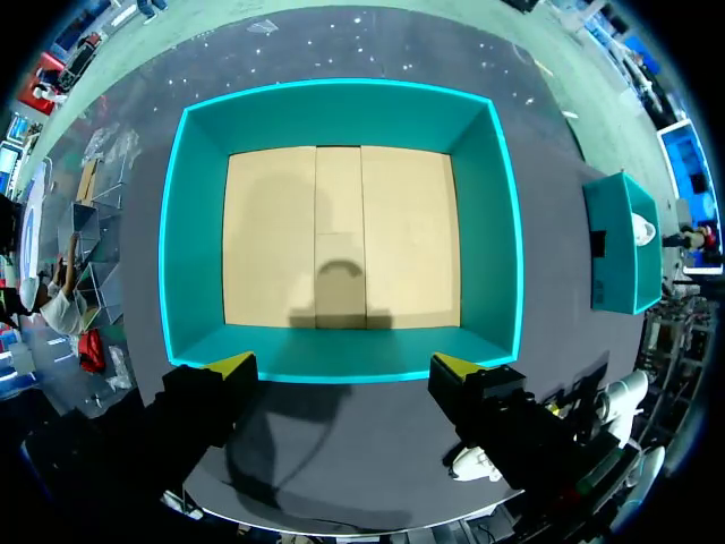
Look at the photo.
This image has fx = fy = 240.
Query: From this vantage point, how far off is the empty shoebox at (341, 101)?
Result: ~8.8in
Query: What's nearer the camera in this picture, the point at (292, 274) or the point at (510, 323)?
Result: the point at (510, 323)
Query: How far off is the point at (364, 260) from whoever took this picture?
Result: ~12.8in
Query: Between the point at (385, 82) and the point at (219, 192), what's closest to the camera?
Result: the point at (385, 82)
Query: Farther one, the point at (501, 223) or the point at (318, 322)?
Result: the point at (318, 322)
